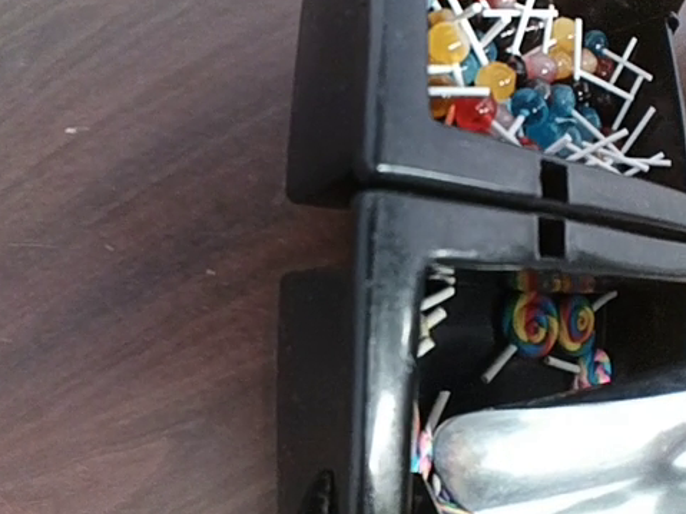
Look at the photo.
- Distance of pixel (607, 222) from the lens in cm?
- 8.6cm
- Distance of pixel (646, 153) from the lens in cm?
- 17.3cm
- Distance of pixel (378, 47) from the lens in cm?
- 6.7cm
- Distance of pixel (85, 201) from the lens in cm?
- 18.3cm
- Distance of pixel (178, 327) from the lens in cm?
- 18.4cm
- Distance of pixel (420, 55) from the lens in cm?
- 6.9cm
